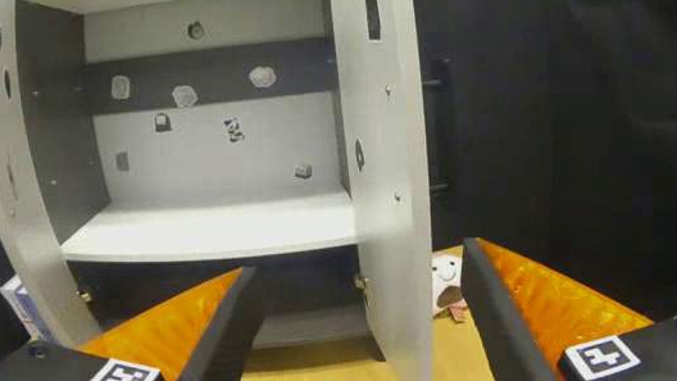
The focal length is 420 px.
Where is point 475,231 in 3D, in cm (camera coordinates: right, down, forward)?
(15.9, 6.1, 46.7)

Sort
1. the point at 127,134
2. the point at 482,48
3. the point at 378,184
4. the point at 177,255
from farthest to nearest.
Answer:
the point at 482,48 > the point at 127,134 > the point at 177,255 > the point at 378,184

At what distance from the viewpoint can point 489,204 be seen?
1.504 ft

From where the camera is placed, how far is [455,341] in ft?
0.989

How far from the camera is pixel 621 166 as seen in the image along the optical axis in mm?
370

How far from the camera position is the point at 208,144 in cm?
30.5

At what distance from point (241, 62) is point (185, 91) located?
51mm

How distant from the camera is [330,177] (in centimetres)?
33.0

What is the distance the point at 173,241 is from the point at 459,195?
31.8 centimetres

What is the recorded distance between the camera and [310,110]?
1.011 ft

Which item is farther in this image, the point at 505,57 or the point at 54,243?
the point at 505,57

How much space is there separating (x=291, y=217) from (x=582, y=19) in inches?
15.03

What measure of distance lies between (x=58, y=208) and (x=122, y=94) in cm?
11.8

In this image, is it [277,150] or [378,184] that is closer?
[378,184]

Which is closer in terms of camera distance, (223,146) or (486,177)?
(223,146)

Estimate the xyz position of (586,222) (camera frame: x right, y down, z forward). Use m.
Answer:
(0.292, 0.061, 0.429)

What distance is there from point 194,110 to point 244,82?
4.6cm

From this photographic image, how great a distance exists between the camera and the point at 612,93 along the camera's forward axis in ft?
1.166

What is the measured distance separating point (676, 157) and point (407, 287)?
1.158 ft

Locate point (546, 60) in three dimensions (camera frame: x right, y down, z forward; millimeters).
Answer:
(246, -159, 413)

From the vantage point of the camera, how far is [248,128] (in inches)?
12.08

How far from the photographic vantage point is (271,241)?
9.10 inches

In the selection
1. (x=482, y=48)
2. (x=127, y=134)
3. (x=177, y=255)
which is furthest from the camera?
(x=482, y=48)
